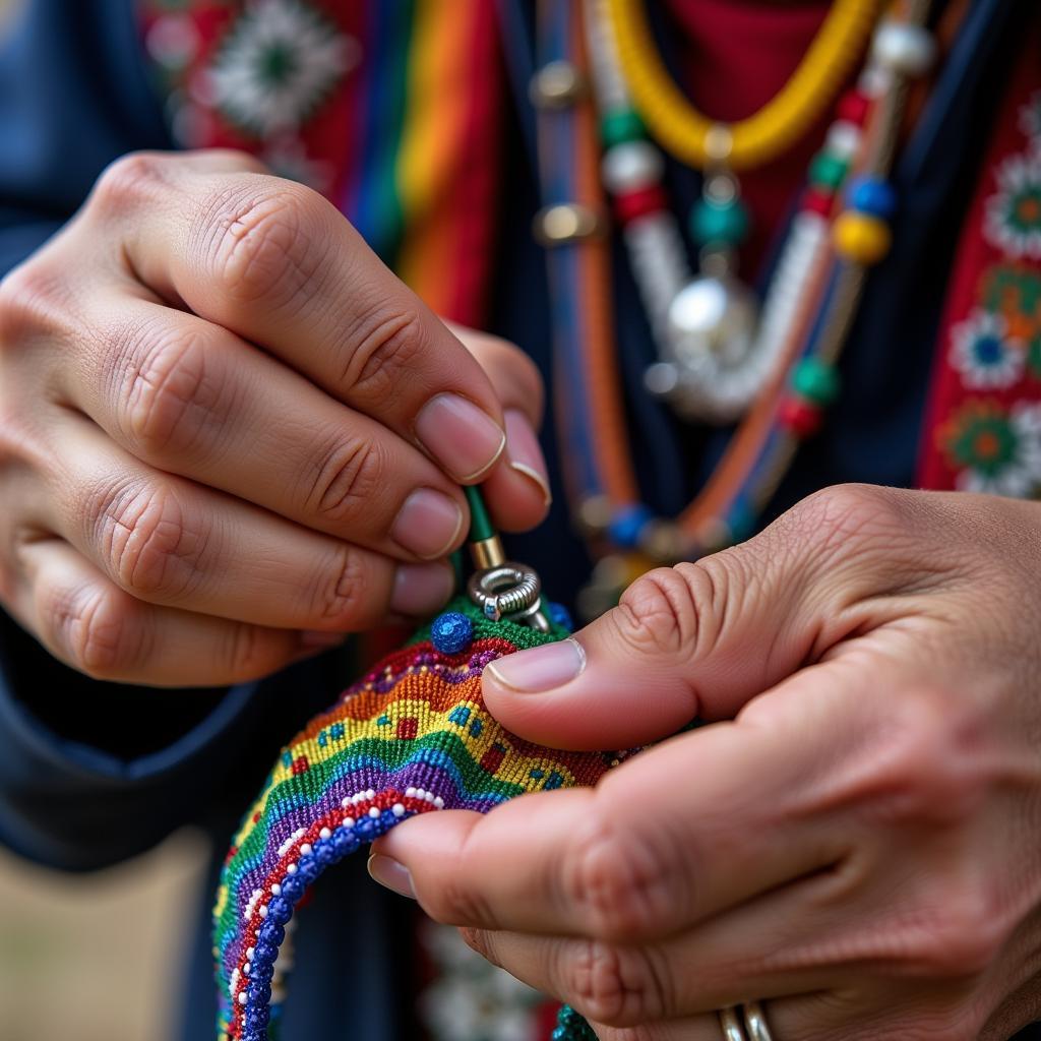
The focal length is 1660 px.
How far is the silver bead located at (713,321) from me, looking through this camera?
33.2 cm.

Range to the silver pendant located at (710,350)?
33.2 cm.

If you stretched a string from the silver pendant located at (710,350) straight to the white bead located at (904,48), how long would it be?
6.8 cm.

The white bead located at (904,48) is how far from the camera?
31.4 cm.

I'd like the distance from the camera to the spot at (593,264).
34.3 cm.

